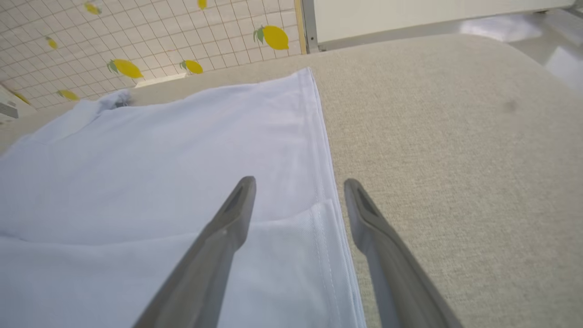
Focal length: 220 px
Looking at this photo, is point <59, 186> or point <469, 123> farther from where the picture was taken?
point <59, 186>
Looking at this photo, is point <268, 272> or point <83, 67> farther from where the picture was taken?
point <83, 67>
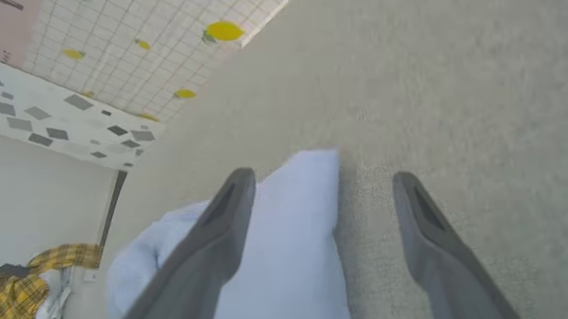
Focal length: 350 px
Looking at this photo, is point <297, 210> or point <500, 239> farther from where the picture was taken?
point <297, 210>
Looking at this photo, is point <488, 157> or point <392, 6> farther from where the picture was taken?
point <392, 6>
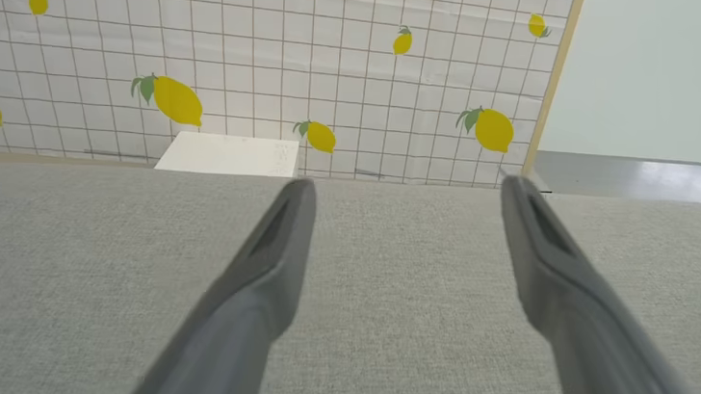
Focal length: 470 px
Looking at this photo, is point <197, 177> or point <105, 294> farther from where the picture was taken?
point <197, 177>
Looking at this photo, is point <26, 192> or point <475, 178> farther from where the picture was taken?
point <475, 178>
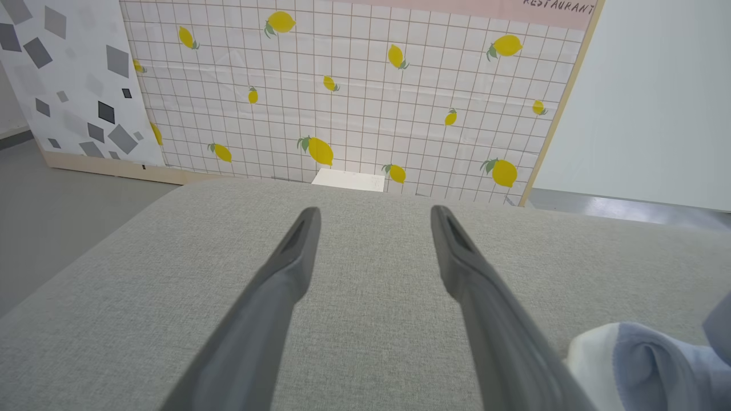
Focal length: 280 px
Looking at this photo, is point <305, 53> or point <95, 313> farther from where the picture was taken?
point <305, 53>
